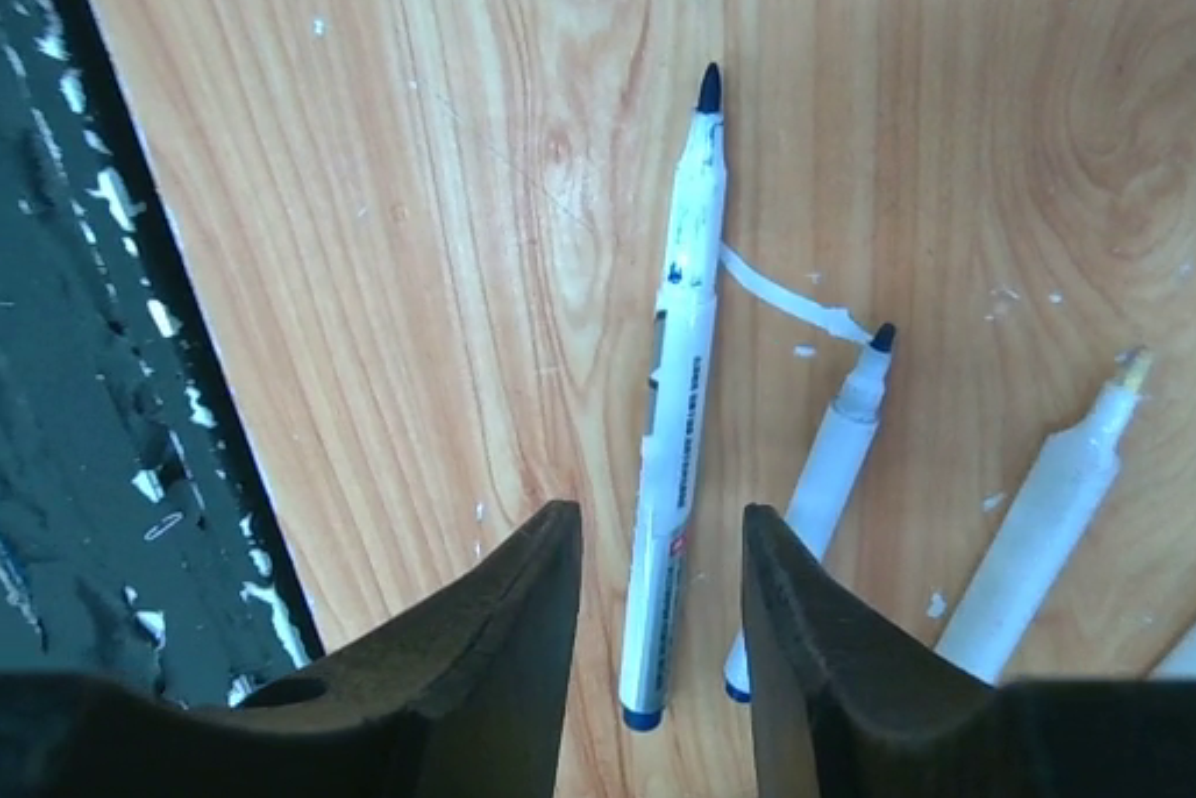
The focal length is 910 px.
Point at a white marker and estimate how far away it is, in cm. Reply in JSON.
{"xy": [1073, 471], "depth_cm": 15.4}
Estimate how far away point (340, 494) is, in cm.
18.6
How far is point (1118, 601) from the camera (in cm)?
17.2
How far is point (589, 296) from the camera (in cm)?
15.7
